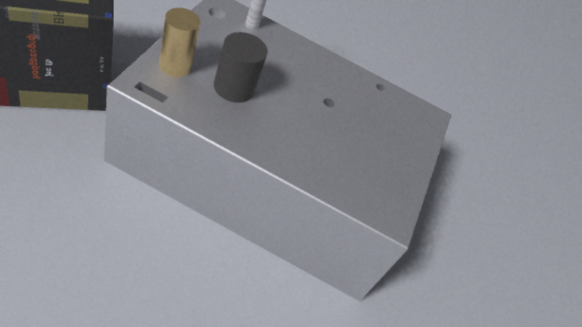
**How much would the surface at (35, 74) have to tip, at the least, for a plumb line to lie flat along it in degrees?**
approx. 0 degrees

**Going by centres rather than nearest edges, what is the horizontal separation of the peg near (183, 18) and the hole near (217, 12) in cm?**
approx. 4.7 cm

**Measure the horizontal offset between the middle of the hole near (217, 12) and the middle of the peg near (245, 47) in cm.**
approx. 5.2 cm

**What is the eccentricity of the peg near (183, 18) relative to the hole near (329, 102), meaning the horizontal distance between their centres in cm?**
approx. 7.3 cm

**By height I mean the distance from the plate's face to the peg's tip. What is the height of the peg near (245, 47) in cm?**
approx. 2.4 cm

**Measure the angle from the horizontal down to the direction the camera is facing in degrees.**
approx. 49 degrees

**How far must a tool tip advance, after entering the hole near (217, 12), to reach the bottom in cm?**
approx. 0.4 cm

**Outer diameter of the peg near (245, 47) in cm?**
approx. 1.9 cm

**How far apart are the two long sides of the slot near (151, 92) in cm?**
approx. 0.4 cm

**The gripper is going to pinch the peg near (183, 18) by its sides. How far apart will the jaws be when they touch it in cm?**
approx. 1.4 cm

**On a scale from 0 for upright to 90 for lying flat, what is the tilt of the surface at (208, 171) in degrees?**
approx. 0 degrees

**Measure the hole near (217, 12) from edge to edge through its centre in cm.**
approx. 0.9 cm

